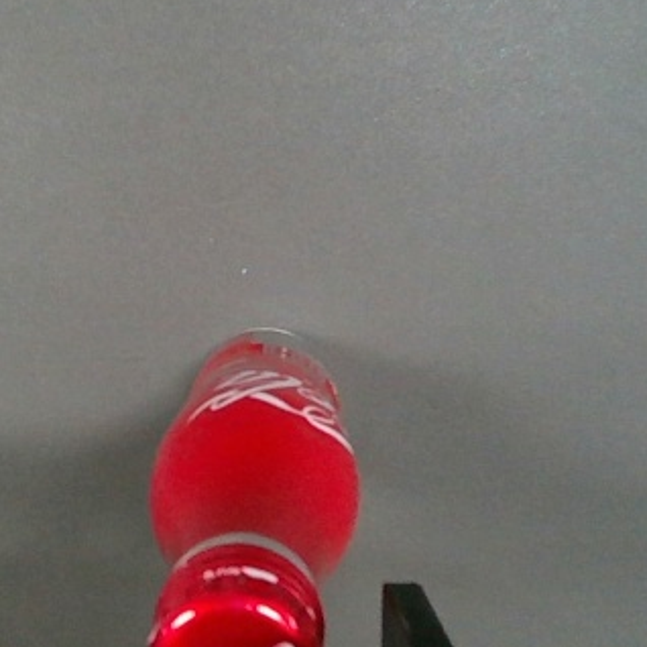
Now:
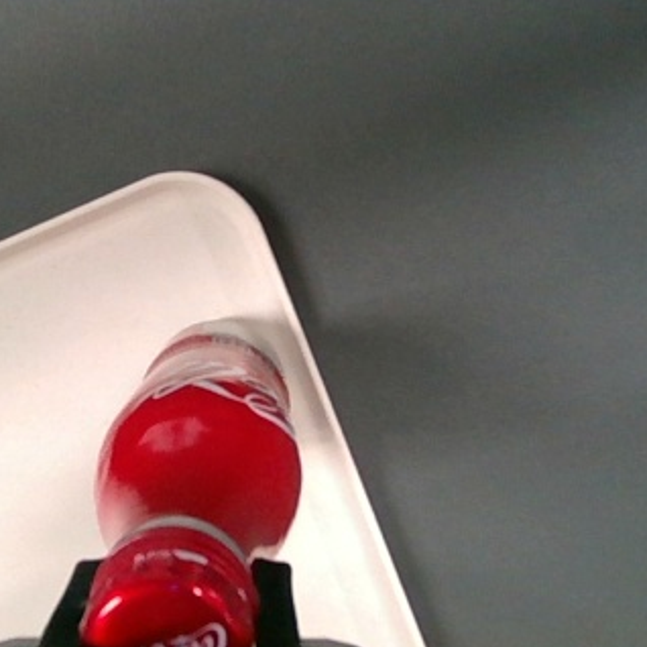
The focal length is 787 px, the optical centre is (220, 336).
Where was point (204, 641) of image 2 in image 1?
moved
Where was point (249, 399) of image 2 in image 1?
moved
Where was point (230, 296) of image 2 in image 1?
out of view
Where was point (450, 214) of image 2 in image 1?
out of view
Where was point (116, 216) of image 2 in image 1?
out of view
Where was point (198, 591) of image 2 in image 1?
moved
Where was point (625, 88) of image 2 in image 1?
out of view
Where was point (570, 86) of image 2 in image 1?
out of view
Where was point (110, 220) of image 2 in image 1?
out of view
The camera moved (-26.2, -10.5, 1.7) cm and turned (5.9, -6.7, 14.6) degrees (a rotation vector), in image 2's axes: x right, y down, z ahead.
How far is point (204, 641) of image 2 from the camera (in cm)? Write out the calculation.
Same point in image 1: it moved, so can't triangulate
Depth ≈ 11.7 cm
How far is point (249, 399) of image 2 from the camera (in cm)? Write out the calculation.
Same point in image 1: it moved, so can't triangulate
Depth ≈ 18.1 cm
